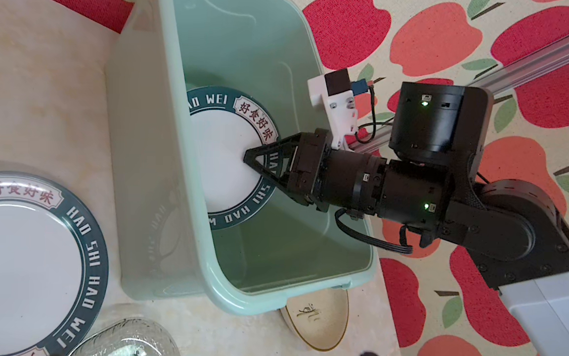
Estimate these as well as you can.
If you measured from the camera, would pixel (115, 206) or pixel (491, 22) be closer? -> pixel (115, 206)
How far does pixel (565, 181) lie from the point of view of this shot in cm? -> 72.2
Which has more distance from the camera: pixel (374, 158) or pixel (553, 182)? -> pixel (553, 182)
Is pixel (418, 350) more than 40 cm from where the picture was taken? Yes or no? -> yes
how far away is pixel (35, 156) from the camera in this shot
(in cm) -> 31.8
Checking: how far is pixel (418, 350) from pixel (553, 182) in cm? -> 40.5
